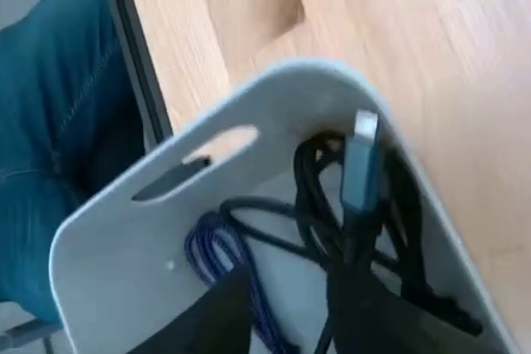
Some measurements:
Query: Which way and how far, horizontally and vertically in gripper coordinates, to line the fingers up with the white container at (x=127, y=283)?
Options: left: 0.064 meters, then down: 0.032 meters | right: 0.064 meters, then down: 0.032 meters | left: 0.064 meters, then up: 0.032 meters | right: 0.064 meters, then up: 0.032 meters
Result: left: 0.064 meters, then down: 0.032 meters
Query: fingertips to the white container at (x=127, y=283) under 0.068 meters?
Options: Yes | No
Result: No
